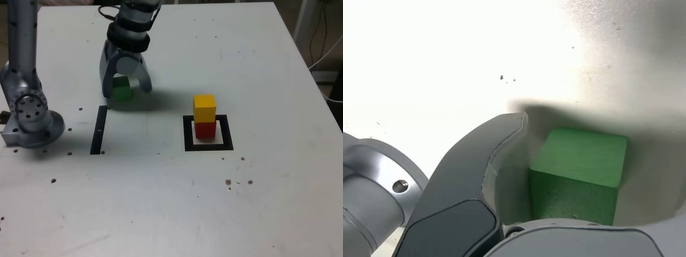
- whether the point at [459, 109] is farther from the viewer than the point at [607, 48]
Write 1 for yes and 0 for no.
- 1
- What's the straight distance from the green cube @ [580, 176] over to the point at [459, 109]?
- The green cube @ [580, 176] and the point at [459, 109] sit about 94 mm from each other.
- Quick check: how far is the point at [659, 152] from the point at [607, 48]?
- Straight-line distance, the point at [659, 152] to the point at [607, 48]: 59 mm.
